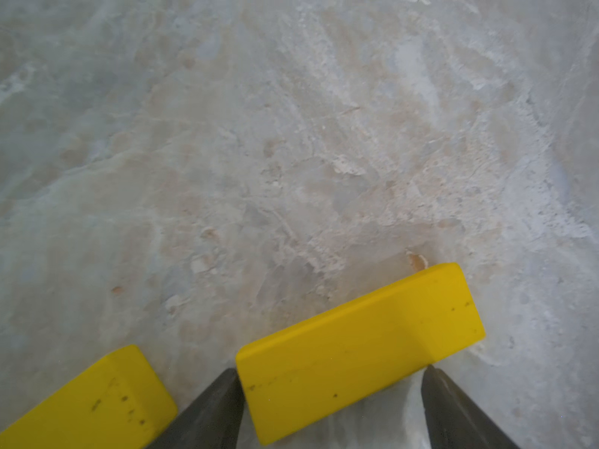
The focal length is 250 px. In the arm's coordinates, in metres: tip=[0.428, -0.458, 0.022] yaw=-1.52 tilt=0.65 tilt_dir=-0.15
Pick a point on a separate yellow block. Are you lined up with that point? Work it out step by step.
Separate yellow block: pixel (359, 350)
Where the gripper would land, going straight down: (336, 377)
Gap right in the image ≈ 0.007 m
Gap up in the image ≈ 0.012 m
Image right, in the arm's axes = (cos(yaw), sin(yaw)) = (cos(-1.52), sin(-1.52)) = (0.051, -0.999)
Image up, in the arm's axes = (-sin(yaw), cos(yaw)) = (0.999, 0.051)
Move = gap right * image right + gap up * image up = 0.007 * (0.051, -0.999) + 0.012 * (0.999, 0.051) = (0.012, -0.006) m
New position = tip + move = (0.428, -0.458) + (0.012, -0.006) = (0.440, -0.464) m
Distance to move = sqrt(0.012^2 + (-0.006)^2) = 0.013 m
Lined up (within 0.02 m)? 0.013 < 0.02, so yes
